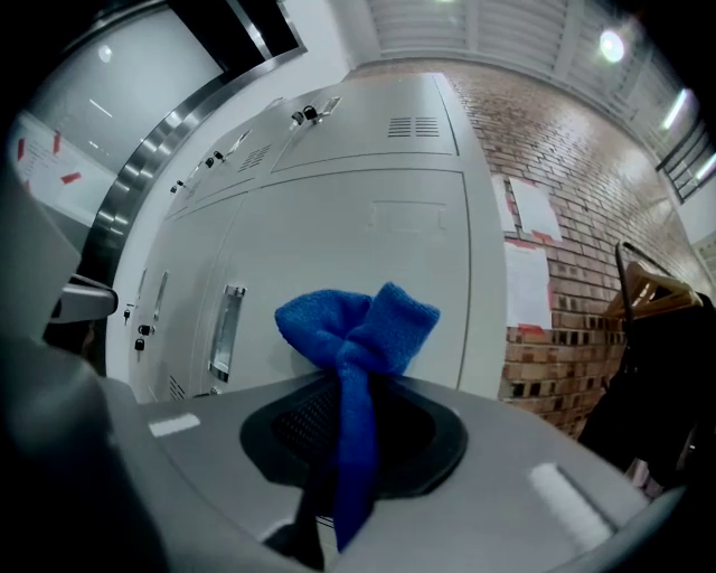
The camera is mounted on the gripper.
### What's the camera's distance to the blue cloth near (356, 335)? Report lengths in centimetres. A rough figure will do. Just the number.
10

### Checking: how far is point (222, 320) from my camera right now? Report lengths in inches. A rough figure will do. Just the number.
6

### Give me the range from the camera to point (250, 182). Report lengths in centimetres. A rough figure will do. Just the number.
23

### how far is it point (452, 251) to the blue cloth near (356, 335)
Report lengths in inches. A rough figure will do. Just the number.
4

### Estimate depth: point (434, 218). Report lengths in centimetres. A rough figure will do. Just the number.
13

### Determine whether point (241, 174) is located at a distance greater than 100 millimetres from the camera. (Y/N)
Y

